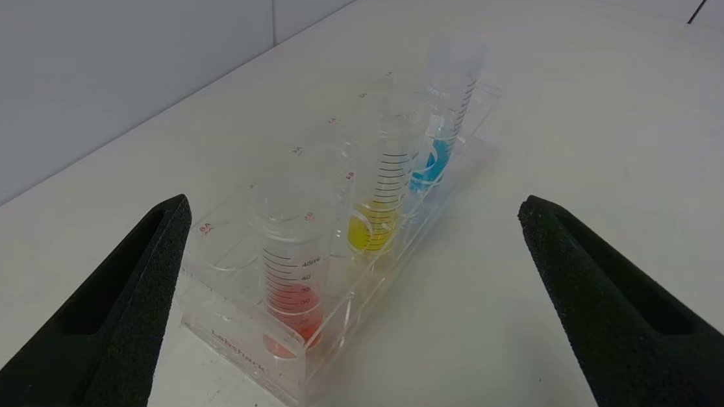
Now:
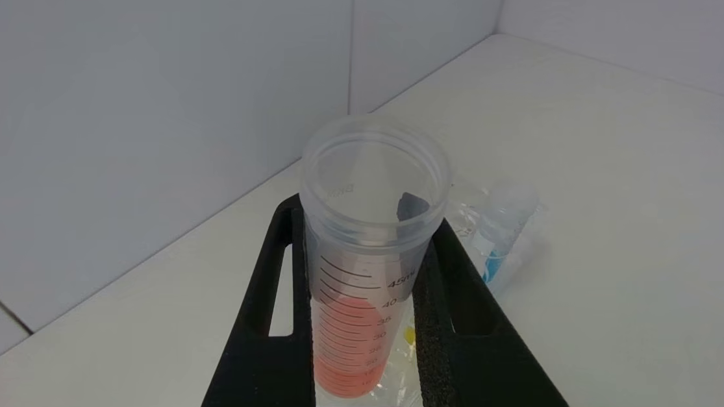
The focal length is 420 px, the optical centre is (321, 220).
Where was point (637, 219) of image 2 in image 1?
[581, 124]
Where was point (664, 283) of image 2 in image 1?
[613, 181]
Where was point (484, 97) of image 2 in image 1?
[419, 17]
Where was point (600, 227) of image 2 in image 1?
[547, 132]
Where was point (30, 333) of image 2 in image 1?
out of view
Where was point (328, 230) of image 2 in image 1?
moved
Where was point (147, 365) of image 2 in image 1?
[28, 309]
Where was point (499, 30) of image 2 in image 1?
out of view
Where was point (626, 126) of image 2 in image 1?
[562, 42]
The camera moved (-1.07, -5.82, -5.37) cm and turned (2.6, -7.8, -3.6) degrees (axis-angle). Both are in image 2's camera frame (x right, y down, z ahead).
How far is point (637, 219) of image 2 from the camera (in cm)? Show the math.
In image 1: (581, 124)
Lens distortion: small
With the camera's turn undone = (581, 124) rotated by (-2.6, 7.8, 3.6) degrees = (671, 155)
Shift in y = 155 - 219 = -64 px
Pixels from centre = 155 - 220 = -65 px
Depth = (focal length · move down - pixels from centre · move ahead) / shift = (420 · (-5.82) - (-65) · (-5.37)) / (-64) = (-2444.4 - 349.05) / (-64) = -2793.45 / (-64) = 43.6 cm
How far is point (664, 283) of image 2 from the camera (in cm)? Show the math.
In image 1: (613, 181)
Lens distortion: small
With the camera's turn undone = (613, 181) rotated by (-2.6, 7.8, 3.6) degrees = (708, 219)
Shift in y = 219 - 283 = -64 px
Pixels from centre = 219 - 220 = -1 px
Depth = (focal length · move down - pixels from centre · move ahead) / shift = (420 · (-5.82) - (-1) · (-5.37)) / (-64) = (-2444.4 - 5.37) / (-64) = -2449.77 / (-64) = 38.3 cm
